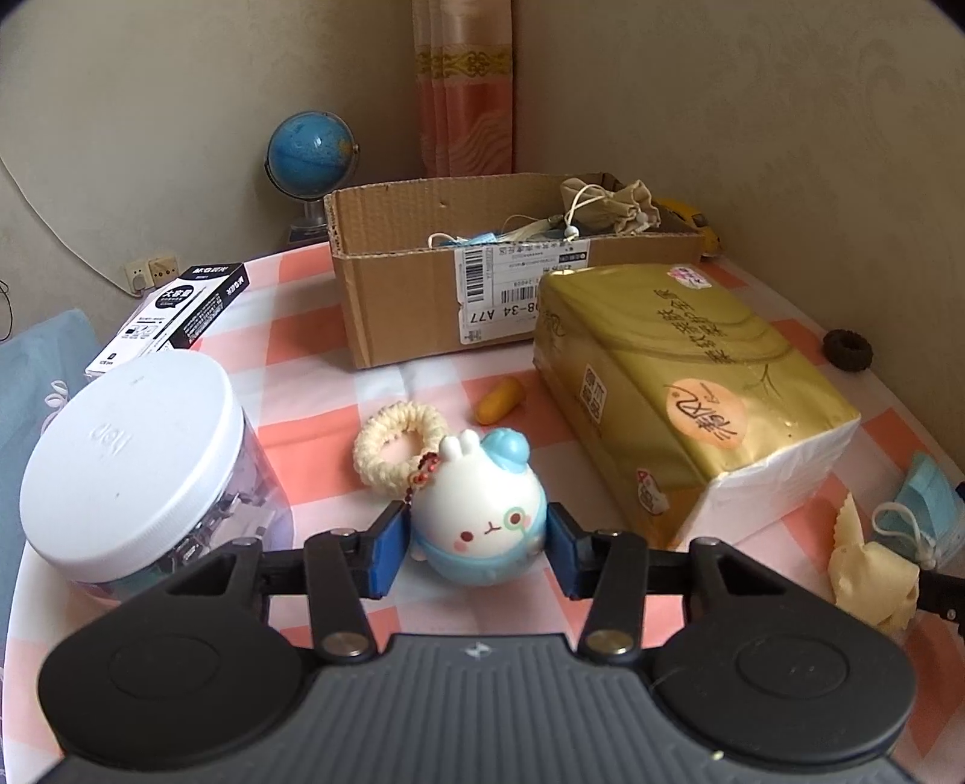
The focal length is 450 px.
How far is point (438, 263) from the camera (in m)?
0.21
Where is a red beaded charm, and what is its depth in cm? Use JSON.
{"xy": [423, 474], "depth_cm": 13.0}
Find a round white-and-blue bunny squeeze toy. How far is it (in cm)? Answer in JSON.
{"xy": [483, 513], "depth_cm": 12.0}
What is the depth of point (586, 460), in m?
0.20
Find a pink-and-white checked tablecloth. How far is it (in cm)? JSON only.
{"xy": [302, 362], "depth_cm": 25.6}
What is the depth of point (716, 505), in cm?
12.2
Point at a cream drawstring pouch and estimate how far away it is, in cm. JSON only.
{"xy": [604, 205], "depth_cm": 26.9}
